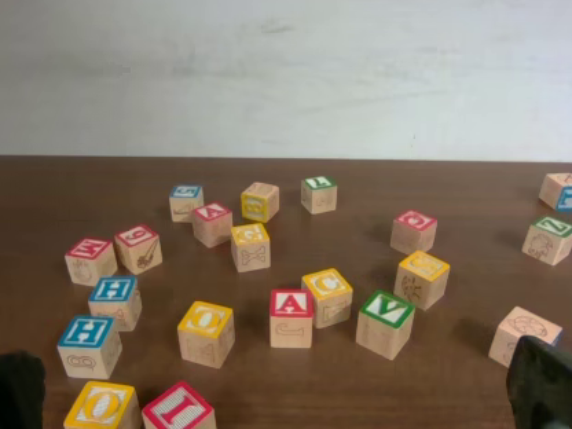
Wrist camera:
Is it more than 200 mm from the camera to pixel (79, 343)?
(A) Yes
(B) No
(A)
How far does pixel (468, 271) sit from pixel (50, 157)?
(A) 1115 mm
(B) 576 mm
(C) 2156 mm
(D) 298 mm
(B)
Which is closest to the camera between pixel (50, 157) and pixel (32, 11)?
(A) pixel (50, 157)
(B) pixel (32, 11)
(B)
ok so pixel (98, 388) and pixel (289, 105), which one is further away from the camera in this shot
(A) pixel (98, 388)
(B) pixel (289, 105)
(B)
Please tell me whether pixel (468, 271) or pixel (402, 165) is farther from the camera.
(A) pixel (402, 165)
(B) pixel (468, 271)
(A)
